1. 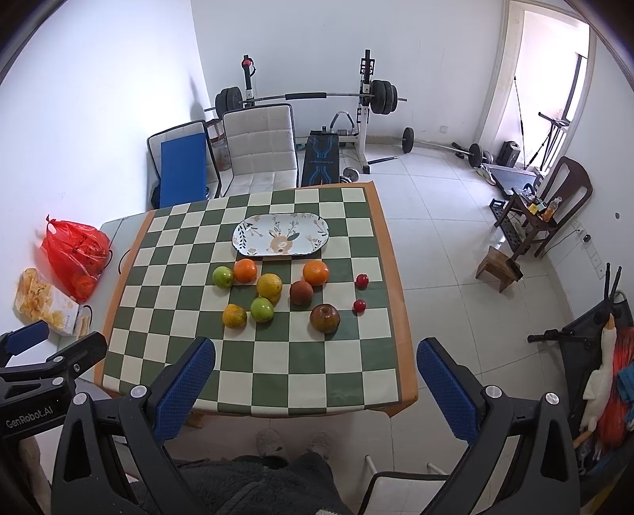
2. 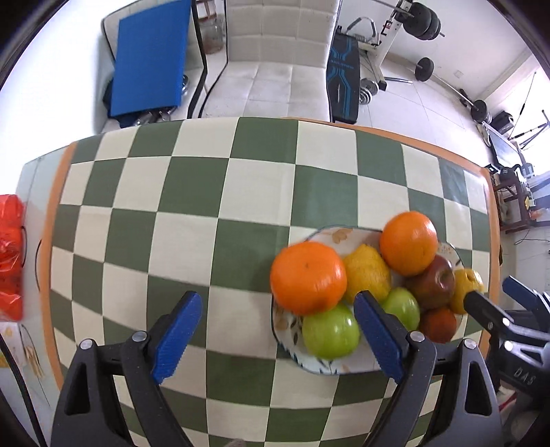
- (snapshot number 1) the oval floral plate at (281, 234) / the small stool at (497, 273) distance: 1.4 metres.
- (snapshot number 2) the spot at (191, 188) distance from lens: 0.2 metres.
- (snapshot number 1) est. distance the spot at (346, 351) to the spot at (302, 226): 0.4 metres.
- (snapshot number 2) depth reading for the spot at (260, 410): 0.2 metres.
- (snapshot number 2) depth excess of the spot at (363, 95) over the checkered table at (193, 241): 0.8 metres.
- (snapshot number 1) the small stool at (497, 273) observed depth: 1.3 metres.
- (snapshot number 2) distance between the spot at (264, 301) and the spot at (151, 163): 0.2 metres.
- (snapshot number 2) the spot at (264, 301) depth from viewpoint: 0.2 metres.
